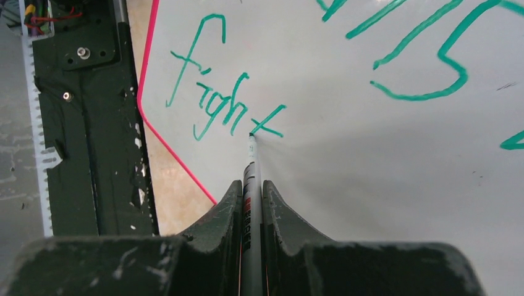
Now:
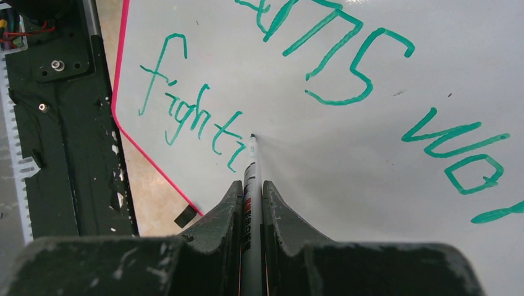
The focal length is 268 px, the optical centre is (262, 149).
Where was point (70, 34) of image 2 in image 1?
[97, 20]
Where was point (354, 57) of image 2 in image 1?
[446, 38]
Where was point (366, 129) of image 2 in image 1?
[448, 131]
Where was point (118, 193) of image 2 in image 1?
[140, 190]
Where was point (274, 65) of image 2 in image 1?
[332, 50]
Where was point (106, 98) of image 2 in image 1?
[131, 88]
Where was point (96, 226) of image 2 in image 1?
[115, 223]
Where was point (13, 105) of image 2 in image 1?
[38, 93]
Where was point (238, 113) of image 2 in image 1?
[281, 107]
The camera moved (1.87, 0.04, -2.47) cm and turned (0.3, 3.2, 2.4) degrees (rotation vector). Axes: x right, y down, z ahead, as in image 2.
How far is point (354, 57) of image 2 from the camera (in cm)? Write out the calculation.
Same point in image 1: (446, 38)
Lens distortion: small
With the camera's turn undone = (446, 38) rotated by (-0.3, -3.2, -2.4) degrees = (420, 36)
Disparity in x = 420 - 354 = 66 px
Pixels from centre = 420 - 262 = 158 px
Depth = (focal length * move right - pixels from centre * move ahead) / disparity = (268 * 1.87 - 158 * (-2.47)) / 66 = (501.16 - (-390.26)) / 66 = 891.42 / 66 = 13.5 cm
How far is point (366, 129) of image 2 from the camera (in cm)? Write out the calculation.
Same point in image 1: (448, 131)
Lens distortion: small
With the camera's turn undone = (448, 131) rotated by (-0.3, -3.2, -2.4) degrees = (426, 126)
Disparity in x = 426 - 366 = 60 px
Pixels from centre = 426 - 262 = 164 px
Depth = (focal length * move right - pixels from centre * move ahead) / disparity = (268 * 1.87 - 164 * (-2.47)) / 60 = (501.16 - (-405.08)) / 60 = 906.24 / 60 = 15.1 cm
